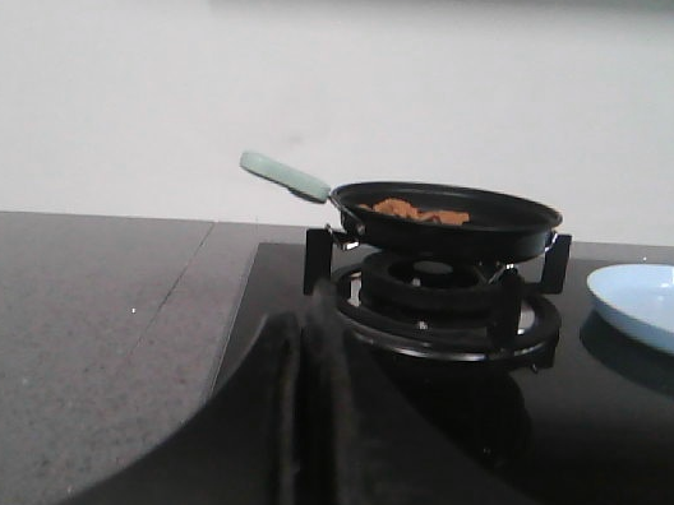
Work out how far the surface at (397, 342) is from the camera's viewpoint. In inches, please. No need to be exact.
16 inches.
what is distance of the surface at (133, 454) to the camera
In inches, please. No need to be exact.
12 inches.
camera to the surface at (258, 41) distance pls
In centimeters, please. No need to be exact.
69 centimeters.
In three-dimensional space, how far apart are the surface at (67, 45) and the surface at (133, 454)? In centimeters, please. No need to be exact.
54 centimeters.
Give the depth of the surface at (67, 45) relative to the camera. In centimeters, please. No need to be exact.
68 centimeters.
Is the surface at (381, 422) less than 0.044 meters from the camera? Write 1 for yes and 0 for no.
0
